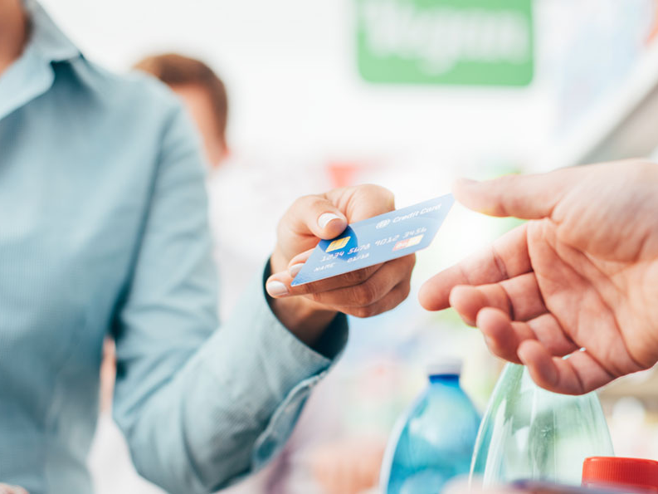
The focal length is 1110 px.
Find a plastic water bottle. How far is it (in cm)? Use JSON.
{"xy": [536, 433], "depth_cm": 68.2}
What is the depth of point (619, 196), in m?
0.568
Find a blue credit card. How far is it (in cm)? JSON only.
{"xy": [376, 240], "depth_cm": 59.7}
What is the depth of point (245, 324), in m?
0.772
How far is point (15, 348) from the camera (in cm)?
80.5
